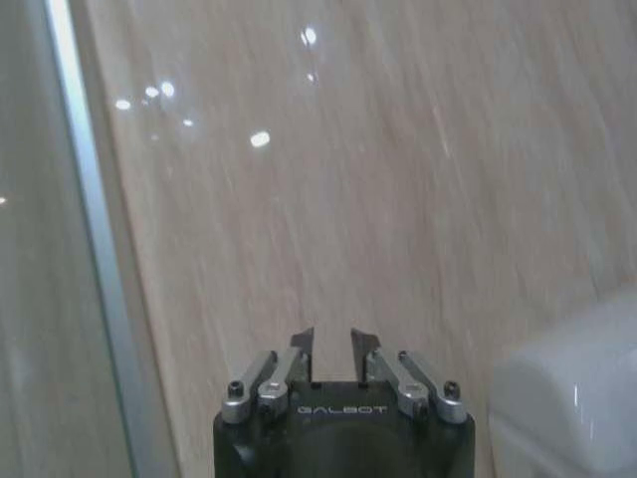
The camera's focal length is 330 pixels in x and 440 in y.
the surface at <440, 45> distance to camera:
475 mm
the surface at <564, 391> range from camera:
235 mm
distance camera to the surface at <421, 212>:
437 mm
the surface at <129, 69> camera range:
439 mm
depth at the surface at <547, 303>:
428 mm
the surface at <623, 363> depth estimate:
207 mm
